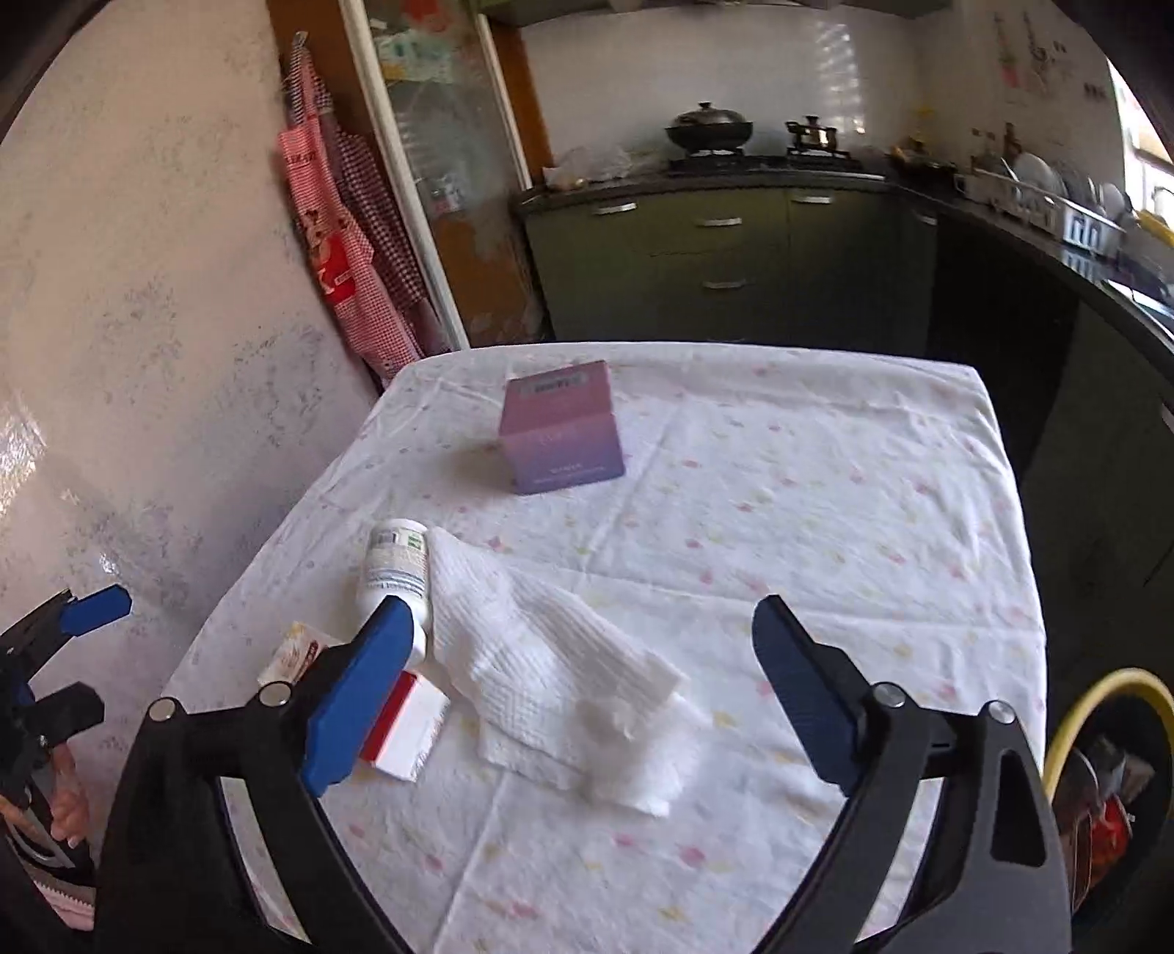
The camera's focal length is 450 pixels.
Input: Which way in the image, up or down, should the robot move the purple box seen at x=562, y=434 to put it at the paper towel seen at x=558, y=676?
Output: Down.
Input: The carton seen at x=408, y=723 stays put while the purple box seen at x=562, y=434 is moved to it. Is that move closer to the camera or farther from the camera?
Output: Closer.
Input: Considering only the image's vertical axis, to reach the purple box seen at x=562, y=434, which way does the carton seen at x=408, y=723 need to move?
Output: Up.
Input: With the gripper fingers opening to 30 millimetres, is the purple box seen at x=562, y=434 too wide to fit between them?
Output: Yep.
